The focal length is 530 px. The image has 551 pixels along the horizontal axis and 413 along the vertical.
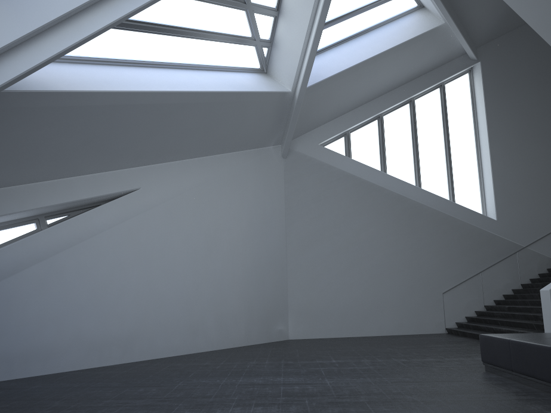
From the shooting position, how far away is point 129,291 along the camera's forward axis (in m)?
10.8

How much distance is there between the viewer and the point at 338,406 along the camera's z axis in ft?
19.6

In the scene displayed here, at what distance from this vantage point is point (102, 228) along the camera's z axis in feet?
34.3

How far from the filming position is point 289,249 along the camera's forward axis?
53.4 feet

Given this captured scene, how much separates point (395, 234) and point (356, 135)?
365cm

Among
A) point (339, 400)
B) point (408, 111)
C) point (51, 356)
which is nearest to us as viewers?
point (339, 400)

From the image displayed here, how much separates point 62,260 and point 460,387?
6.95 meters

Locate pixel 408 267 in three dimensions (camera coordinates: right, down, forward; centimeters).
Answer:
(430, 196, 1724)

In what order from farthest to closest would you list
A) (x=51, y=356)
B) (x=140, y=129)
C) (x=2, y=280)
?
(x=140, y=129), (x=51, y=356), (x=2, y=280)

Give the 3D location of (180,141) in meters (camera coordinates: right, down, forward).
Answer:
(-2.23, -1.52, 12.37)

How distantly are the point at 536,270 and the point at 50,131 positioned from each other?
16354mm

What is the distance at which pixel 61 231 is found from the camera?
9.72 meters

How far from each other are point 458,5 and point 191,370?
13947mm

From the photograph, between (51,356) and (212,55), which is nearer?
(51,356)

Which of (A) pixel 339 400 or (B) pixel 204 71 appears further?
(B) pixel 204 71

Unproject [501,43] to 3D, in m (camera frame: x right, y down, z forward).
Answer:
(8.42, -6.06, 19.83)

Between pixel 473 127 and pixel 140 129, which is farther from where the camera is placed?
pixel 473 127

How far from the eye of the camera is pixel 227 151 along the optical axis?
14.4 metres

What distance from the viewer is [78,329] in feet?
31.9

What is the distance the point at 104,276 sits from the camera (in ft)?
33.9

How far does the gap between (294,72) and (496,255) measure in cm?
953

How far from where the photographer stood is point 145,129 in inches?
437

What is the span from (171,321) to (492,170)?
1273cm
